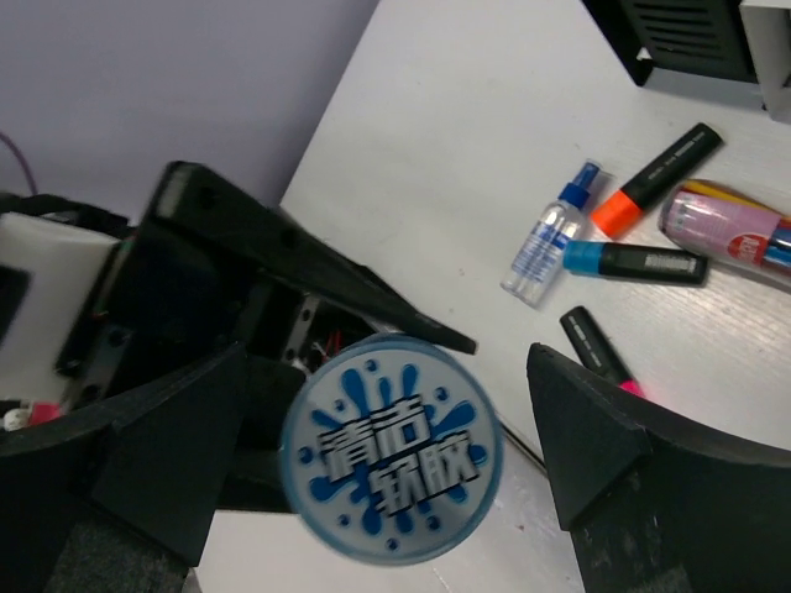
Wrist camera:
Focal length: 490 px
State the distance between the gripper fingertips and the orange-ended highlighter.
0.310 m

